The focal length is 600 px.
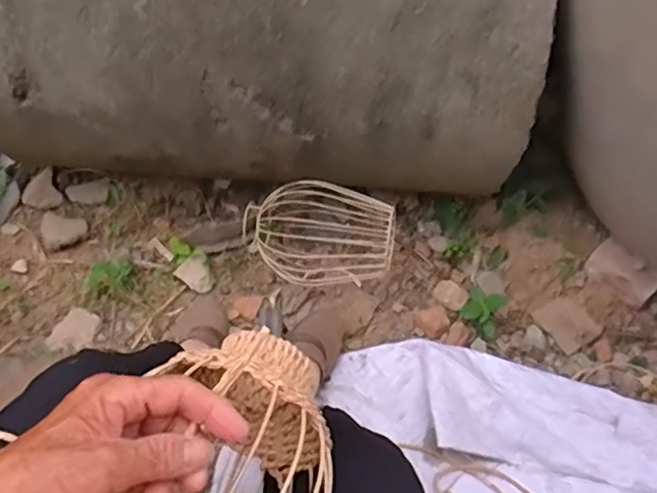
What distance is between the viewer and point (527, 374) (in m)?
0.980

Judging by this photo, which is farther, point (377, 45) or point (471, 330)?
point (471, 330)

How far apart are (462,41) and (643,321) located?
0.622 meters

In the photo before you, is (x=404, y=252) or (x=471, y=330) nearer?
(x=471, y=330)

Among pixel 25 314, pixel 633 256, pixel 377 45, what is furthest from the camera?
pixel 633 256

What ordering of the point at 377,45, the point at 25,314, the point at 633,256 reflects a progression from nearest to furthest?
the point at 377,45 → the point at 25,314 → the point at 633,256

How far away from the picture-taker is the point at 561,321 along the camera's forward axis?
1.067 metres

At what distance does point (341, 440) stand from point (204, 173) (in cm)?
57.2

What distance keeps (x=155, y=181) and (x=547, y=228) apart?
2.525 feet

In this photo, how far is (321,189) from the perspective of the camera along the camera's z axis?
105.2 cm

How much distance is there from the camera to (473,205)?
47.47 inches

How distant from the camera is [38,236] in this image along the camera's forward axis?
110.2cm

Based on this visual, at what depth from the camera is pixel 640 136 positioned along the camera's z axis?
0.853 metres

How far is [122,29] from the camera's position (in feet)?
2.806

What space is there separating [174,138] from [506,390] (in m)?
0.660

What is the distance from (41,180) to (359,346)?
0.695m

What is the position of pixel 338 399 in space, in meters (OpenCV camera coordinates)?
(0.015, 0.239, 0.952)

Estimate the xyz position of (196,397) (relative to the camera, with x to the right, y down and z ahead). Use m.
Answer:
(-0.071, 0.081, 0.325)

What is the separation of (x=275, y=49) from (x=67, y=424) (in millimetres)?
687

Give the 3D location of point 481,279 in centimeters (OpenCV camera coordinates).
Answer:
(28.9, 6.3, 115.0)

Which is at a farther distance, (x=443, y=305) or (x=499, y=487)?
(x=443, y=305)

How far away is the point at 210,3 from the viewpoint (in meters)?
0.846

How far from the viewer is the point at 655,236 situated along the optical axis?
1.011m
